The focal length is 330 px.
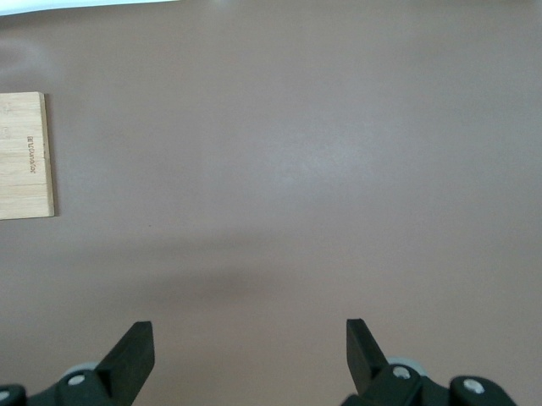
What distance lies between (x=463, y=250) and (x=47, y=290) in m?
0.83

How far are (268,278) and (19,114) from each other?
57.4 centimetres

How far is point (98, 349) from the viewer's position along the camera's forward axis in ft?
2.14

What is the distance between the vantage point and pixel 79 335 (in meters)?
0.65

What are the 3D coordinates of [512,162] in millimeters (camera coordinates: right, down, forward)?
(470, -81, 636)

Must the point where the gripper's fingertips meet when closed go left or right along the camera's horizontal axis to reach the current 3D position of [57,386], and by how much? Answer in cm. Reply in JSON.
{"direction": "left", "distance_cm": 5.6}

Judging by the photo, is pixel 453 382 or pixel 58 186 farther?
pixel 58 186

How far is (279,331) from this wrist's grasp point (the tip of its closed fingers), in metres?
0.53

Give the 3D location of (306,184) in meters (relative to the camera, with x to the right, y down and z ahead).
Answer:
(0.066, -0.038, 0.639)

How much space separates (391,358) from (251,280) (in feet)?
1.06

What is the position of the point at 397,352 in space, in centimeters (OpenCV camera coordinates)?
(25.0, 29.7, 65.3)

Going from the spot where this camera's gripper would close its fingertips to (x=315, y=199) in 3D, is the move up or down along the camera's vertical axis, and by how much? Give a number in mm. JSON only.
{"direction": "up", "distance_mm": 70}

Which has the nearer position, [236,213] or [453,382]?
[453,382]

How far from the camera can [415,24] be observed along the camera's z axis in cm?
62.4

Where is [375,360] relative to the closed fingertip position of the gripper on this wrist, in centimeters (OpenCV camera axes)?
(4.7, -0.4, -4.9)

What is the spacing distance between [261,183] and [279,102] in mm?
159

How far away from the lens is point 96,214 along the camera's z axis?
64.3 centimetres

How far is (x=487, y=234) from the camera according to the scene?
2.107 ft

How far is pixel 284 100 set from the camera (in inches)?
24.85

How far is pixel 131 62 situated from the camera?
2.062ft

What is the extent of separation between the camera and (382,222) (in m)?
0.64

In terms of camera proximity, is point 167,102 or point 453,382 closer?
point 453,382

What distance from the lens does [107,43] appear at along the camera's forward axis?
24.68 inches

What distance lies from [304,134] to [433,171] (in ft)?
0.86

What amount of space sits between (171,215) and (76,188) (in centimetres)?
19.5
